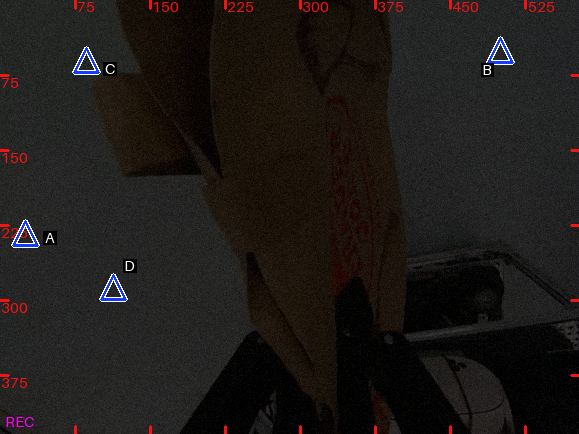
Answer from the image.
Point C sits 70cm from the camera.
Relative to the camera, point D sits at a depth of 91cm.
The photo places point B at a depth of 54cm.
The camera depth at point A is 89cm.
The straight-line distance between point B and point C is 92cm.
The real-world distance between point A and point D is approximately 29cm.
